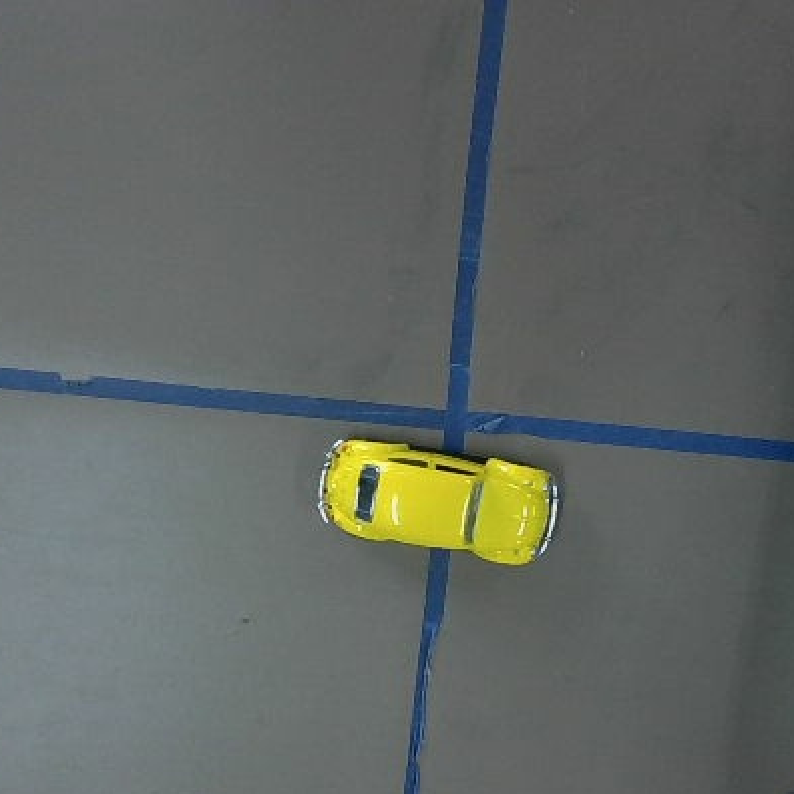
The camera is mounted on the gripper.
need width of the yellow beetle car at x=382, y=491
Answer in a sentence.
A grasp on the yellow beetle car at x=382, y=491 requires a jaw opening of about 4.3 cm.
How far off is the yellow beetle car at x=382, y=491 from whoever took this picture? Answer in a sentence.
The yellow beetle car at x=382, y=491 has a depth from the camera of 43.0 cm.
